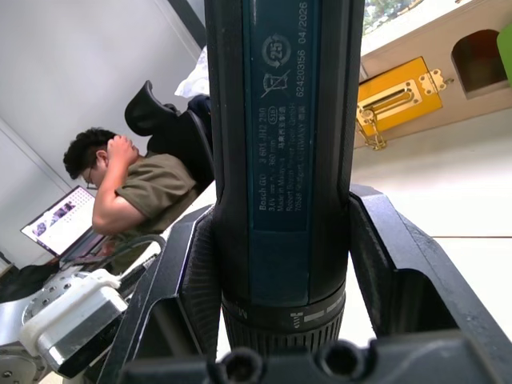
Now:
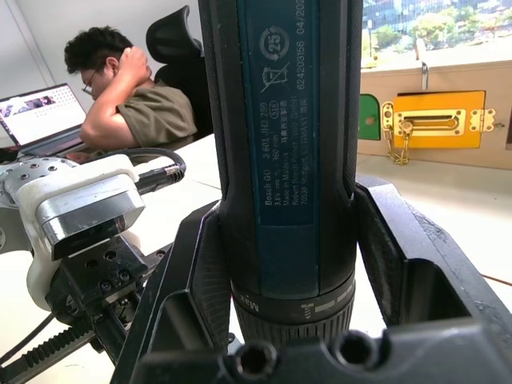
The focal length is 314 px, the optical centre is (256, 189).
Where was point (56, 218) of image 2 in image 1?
[53, 347]
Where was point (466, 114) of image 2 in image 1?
[416, 82]
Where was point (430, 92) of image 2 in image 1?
[373, 77]
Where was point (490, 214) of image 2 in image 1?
[472, 169]
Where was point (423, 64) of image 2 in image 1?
hidden
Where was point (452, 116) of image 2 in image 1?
[404, 89]
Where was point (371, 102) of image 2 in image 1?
hidden
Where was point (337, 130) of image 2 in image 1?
on the gripper
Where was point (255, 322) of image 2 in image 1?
on the gripper
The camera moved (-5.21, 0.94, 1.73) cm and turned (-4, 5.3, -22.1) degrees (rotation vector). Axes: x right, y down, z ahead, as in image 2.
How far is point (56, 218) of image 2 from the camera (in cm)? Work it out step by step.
Same point in image 1: (53, 347)
Lens distortion: small
Corrected for the turn = (53, 347) rotated by (4, -5.3, 22.1) degrees = (-29, 235)
Disparity in x = -29 - 56 = -85 px
Pixels from centre = -29 - 256 = -285 px
Depth = (focal length * move right - pixels from centre * move ahead) / disparity = (314 * (-5.21) - (-285) * 1.73) / (-85) = (-1635.94 - (-493.05)) / (-85) = -1142.89 / (-85) = 13.4 cm
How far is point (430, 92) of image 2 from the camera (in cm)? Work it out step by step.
Same point in image 1: (373, 77)
Lens distortion: small
Corrected for the turn = (373, 77) rotated by (4, -5.3, 22.1) degrees = (380, 103)
Disparity in x = 380 - 430 = -50 px
Pixels from centre = 380 - 256 = 124 px
Depth = (focal length * move right - pixels from centre * move ahead) / disparity = (314 * (-5.21) - 124 * 1.73) / (-50) = (-1635.94 - 214.52) / (-50) = -1850.46 / (-50) = 37.0 cm
